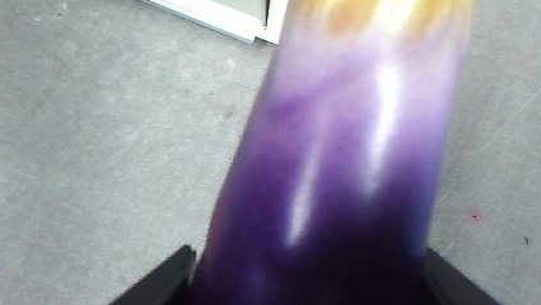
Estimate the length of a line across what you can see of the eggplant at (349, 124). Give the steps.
Real span ≈ 3.2 cm
Edges: (253, 109), (444, 140)
Apparent span = √((444 - 253)² + (140 - 109)²) = 193 px
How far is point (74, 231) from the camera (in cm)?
36.0
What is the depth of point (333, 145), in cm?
8.8
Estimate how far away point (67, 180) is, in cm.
37.2
